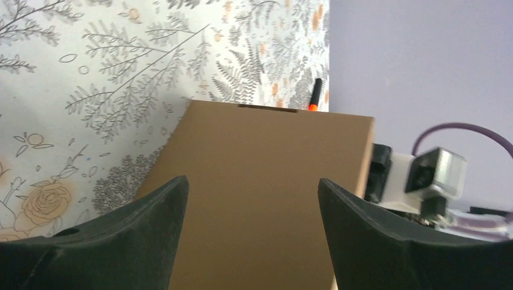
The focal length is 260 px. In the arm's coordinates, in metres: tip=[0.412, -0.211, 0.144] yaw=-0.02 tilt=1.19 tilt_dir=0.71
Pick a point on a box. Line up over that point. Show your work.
Box: at (253, 153)
Spot straight below the gripper: (112, 154)
Error right in the image: about 0.052 m
Error up in the image: about 0.002 m
Image right, in the arm's axes = (cos(yaw), sin(yaw)) = (cos(-0.02), sin(-0.02)) = (1.000, -0.020)
Image up, in the arm's axes = (-sin(yaw), cos(yaw)) = (0.020, 1.000)
Move = error right * image right + error up * image up = 0.052 * (1.000, -0.020) + 0.002 * (0.020, 1.000) = (0.052, 0.001) m
Goal = tip + move = (0.412, -0.211) + (0.052, 0.001) = (0.464, -0.210) m
Distance to move = sqrt(0.052^2 + 0.001^2) = 0.052 m
Lined up to begin with (within 0.02 m)? 0.052 >= 0.02, so no
